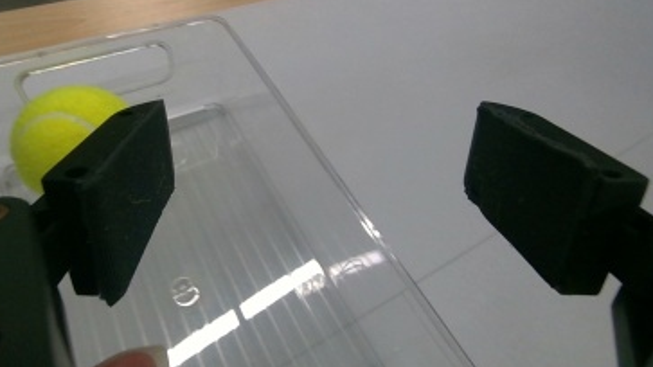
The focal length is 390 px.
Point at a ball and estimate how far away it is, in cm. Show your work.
Pixel: (58, 126)
Edge pixels: (17, 165), (93, 87)
Size in pixels = √((93 − 17)² + (165 − 87)²) = 109 px
True size ≈ 5.2 cm
Depth = focal length × true size / size in pixels = 390 × 5.2 / 109 = 18.6 cm
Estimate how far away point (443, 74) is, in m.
0.35
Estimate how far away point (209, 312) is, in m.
0.20
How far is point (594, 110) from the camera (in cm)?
35.0
